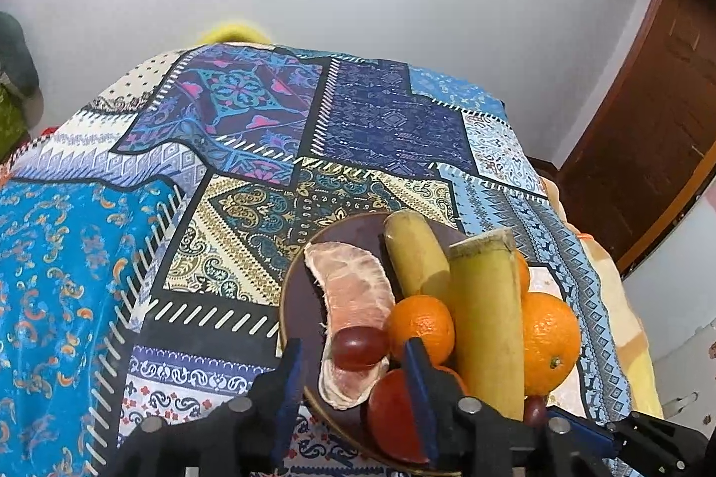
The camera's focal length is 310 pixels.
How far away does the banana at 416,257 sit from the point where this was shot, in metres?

0.192 m from the camera.

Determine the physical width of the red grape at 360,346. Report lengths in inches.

I'd estimate 1.1 in.

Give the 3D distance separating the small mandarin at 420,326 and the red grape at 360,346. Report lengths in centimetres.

Looks like 2.9 cm.

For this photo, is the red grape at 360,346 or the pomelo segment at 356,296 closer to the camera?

Looks like the red grape.

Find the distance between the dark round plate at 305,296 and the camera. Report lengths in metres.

Estimated at 0.170 m.

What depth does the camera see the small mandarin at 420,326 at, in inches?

It's roughly 5.4 in from the lens.

